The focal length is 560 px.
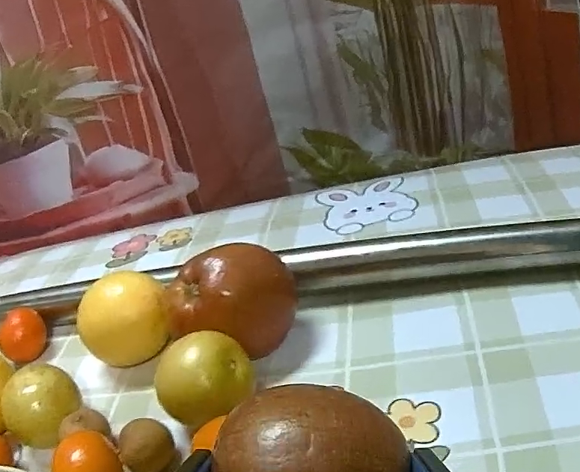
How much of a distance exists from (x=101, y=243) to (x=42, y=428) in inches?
10.97

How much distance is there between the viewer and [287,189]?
0.739 meters

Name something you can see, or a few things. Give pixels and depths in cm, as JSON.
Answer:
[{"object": "dark red-brown apple", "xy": [239, 297], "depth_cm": 28.1}]

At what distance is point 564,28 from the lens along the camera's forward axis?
613 millimetres

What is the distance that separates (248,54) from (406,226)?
0.357m

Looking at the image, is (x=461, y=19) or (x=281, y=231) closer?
(x=281, y=231)

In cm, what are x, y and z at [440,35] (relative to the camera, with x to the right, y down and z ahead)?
(17.4, -24.5, 62.8)

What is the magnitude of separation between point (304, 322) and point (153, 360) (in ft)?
0.314

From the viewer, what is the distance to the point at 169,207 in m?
0.755

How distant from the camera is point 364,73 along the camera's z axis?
0.658m

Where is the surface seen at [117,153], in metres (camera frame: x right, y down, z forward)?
(-0.226, -0.113, 0.717)

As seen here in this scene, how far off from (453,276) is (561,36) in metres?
0.467

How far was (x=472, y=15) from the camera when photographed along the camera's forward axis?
613 mm

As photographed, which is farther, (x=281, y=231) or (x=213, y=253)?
(x=281, y=231)

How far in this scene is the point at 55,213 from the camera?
2.484 feet

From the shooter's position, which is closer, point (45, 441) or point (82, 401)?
point (45, 441)

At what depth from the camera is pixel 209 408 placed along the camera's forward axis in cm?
24.7

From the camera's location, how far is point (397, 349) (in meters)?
0.290
